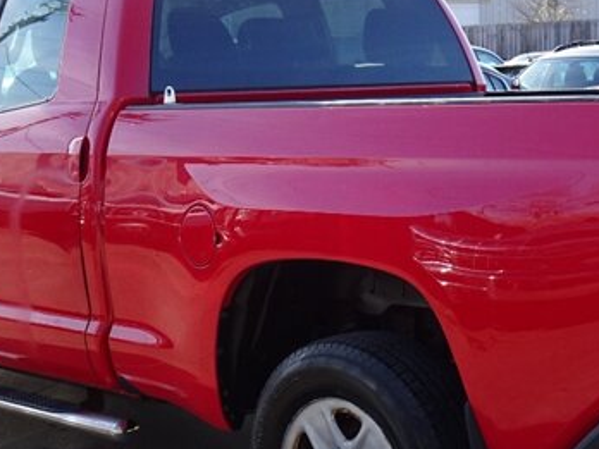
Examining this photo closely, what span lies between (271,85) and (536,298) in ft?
6.17

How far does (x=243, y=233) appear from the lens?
3799 millimetres

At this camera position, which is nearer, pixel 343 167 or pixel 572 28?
pixel 343 167

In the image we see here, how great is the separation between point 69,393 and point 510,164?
3736mm

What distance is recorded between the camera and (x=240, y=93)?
15.1 ft

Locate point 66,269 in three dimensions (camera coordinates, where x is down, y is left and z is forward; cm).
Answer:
(16, 80, 449)

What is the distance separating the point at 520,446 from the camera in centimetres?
320

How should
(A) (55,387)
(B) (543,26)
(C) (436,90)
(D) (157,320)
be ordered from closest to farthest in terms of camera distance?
(D) (157,320) → (C) (436,90) → (A) (55,387) → (B) (543,26)

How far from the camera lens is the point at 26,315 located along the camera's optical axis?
4722 millimetres

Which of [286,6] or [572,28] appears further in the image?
[572,28]

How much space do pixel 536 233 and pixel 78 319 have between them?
199cm

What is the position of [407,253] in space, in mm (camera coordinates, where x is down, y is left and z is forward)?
(76, -281, 3360)

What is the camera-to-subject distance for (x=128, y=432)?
4.34m

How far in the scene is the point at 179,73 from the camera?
4504 millimetres

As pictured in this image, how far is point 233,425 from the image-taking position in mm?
4187

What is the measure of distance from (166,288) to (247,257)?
16.6 inches

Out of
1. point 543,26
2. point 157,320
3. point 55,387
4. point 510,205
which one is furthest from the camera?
point 543,26

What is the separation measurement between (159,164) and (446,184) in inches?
44.5

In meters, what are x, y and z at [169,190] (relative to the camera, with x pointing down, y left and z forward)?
(-0.10, 0.40, 4.03)

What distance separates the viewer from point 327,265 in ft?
12.8

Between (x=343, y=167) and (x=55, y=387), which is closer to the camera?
(x=343, y=167)

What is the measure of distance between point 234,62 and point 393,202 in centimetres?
146

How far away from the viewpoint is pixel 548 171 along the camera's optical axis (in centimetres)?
304
